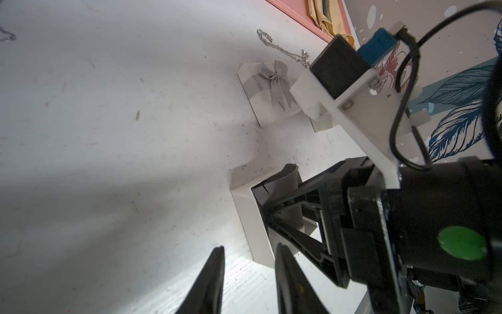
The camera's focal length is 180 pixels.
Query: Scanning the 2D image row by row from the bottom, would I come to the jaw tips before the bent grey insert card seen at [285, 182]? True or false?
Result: True.
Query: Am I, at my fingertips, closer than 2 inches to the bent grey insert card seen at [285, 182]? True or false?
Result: False.
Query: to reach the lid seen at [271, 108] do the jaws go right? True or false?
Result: True.
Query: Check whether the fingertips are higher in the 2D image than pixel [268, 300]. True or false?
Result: True.
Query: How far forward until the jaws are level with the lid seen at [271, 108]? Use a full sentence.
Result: The forward distance from the fingertips along the gripper's axis to the lid seen at [271, 108] is 6.0 inches.
